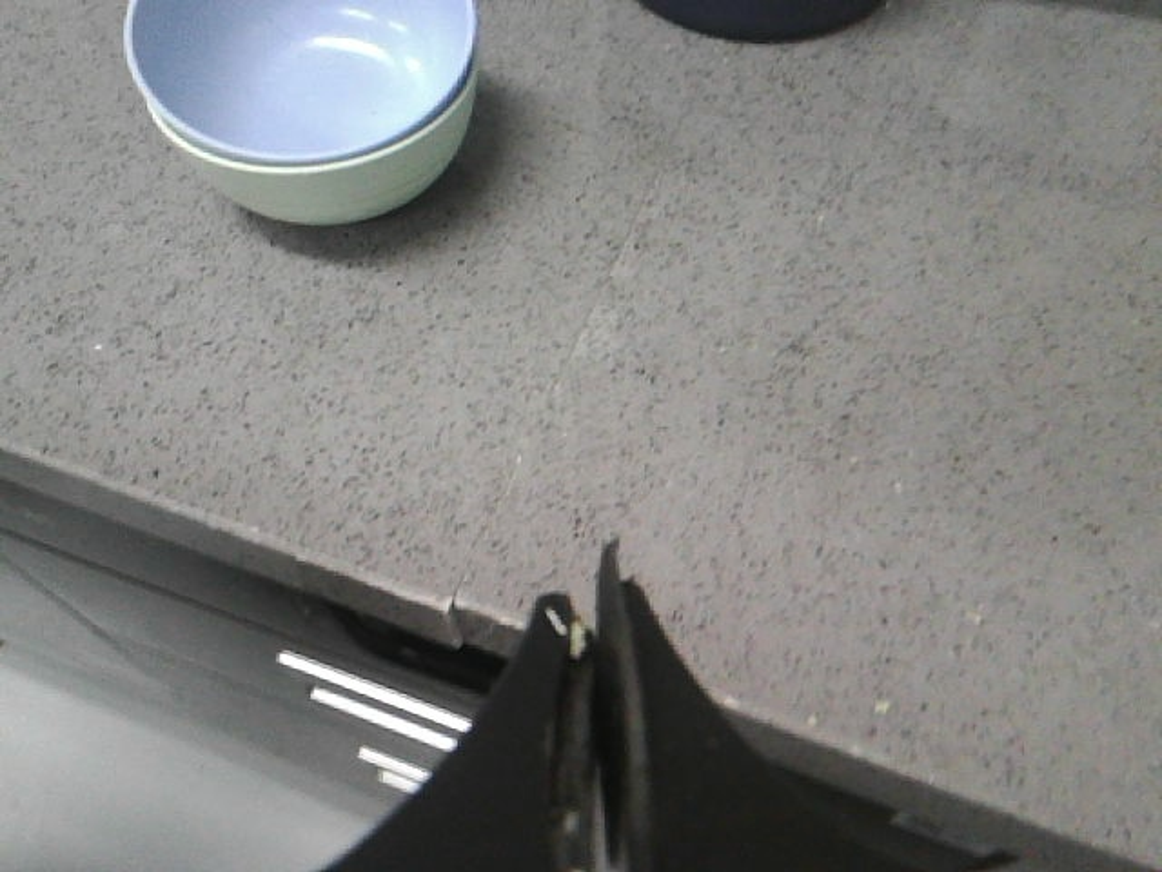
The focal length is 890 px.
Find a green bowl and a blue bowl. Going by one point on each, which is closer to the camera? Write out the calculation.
Green bowl: at (354, 173), depth ≈ 33.9 cm
Blue bowl: at (300, 75), depth ≈ 41.8 cm
Compare the depths: 33.9 < 41.8
Closer to the camera: green bowl
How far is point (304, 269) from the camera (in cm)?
38.0
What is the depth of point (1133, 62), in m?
0.455
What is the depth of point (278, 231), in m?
0.392
